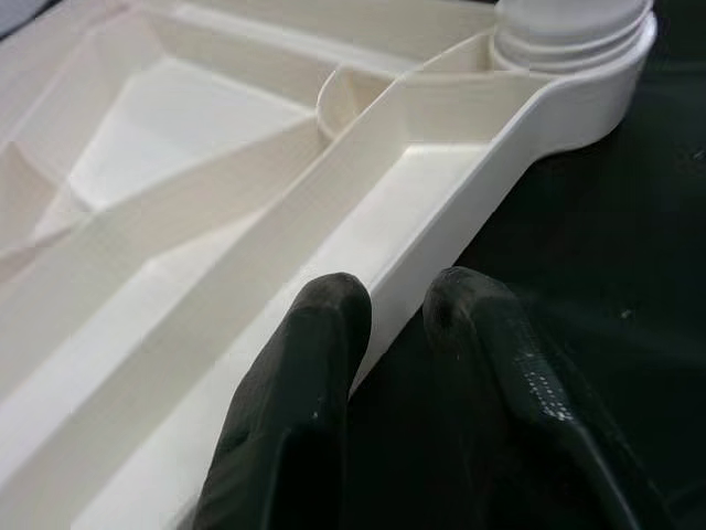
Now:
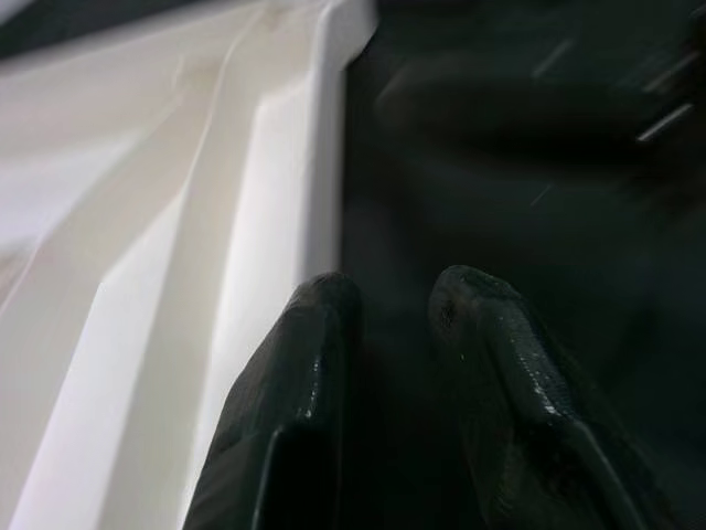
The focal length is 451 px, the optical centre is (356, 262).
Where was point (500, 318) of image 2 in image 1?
on the gripper
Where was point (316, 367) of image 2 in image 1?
on the gripper
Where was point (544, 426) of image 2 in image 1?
on the gripper
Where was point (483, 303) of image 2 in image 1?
on the gripper
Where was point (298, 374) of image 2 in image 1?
on the gripper
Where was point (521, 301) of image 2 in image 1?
on the gripper
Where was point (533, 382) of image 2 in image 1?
on the gripper
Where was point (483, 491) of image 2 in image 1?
on the gripper
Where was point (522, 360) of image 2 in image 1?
on the gripper
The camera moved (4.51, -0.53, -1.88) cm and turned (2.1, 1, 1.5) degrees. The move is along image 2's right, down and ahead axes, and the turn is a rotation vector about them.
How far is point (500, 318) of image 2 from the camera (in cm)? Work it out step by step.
Match in image 1: it moves with the camera, so can't triangulate
Estimated depth ~ 7.0 cm
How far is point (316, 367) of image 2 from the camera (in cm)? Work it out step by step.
Match in image 1: it moves with the camera, so can't triangulate
Estimated depth ~ 6.4 cm
